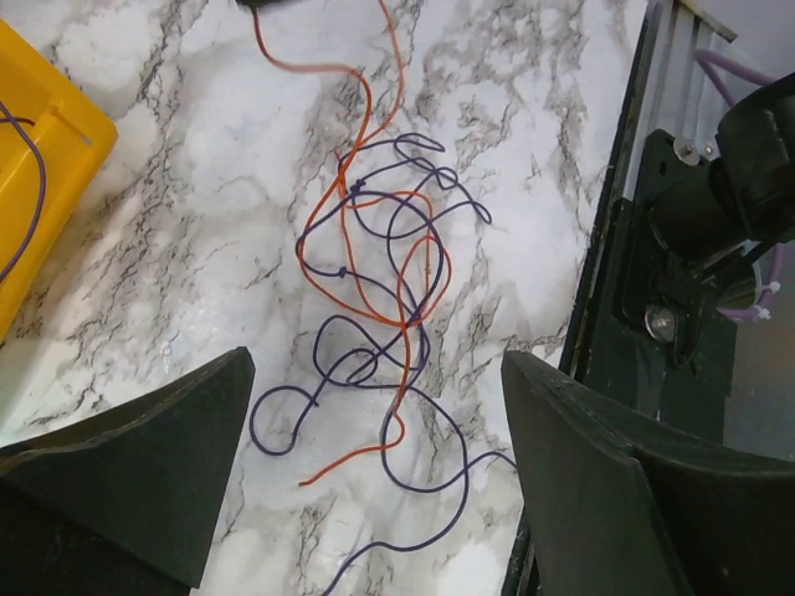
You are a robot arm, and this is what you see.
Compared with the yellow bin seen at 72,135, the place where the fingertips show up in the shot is lower.
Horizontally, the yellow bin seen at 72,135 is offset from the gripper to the left.
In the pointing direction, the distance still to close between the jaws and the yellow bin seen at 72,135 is 0.107 meters.
